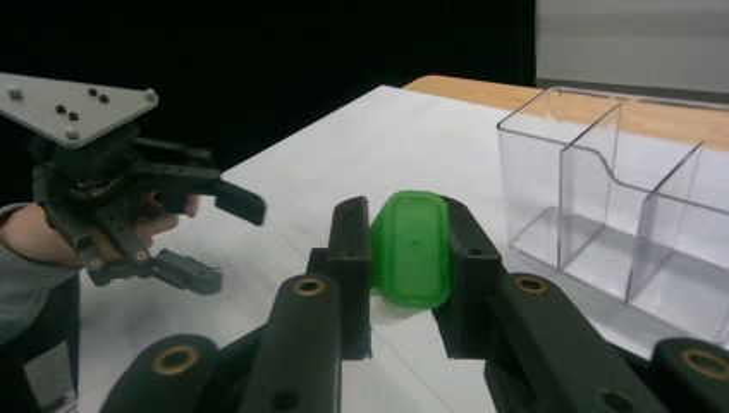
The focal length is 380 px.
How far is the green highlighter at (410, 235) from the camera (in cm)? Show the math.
Actual size ≈ 2.7 cm
Edge pixels: (410, 191), (410, 308)
Size in pixels = 308 - 191 = 117 px
Distance = focal length · actual size / size in pixels = 380 · 2.7 / 117 = 8.8 cm
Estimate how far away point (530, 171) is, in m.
0.224
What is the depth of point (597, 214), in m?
0.203
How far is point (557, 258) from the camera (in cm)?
24.6
